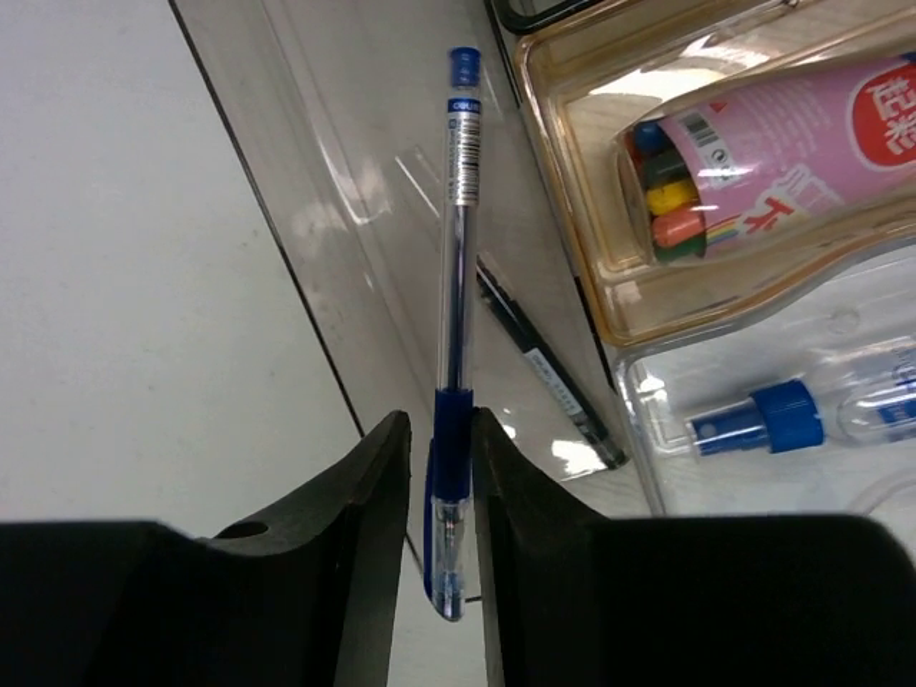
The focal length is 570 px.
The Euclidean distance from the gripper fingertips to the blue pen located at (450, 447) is 0.8 cm.
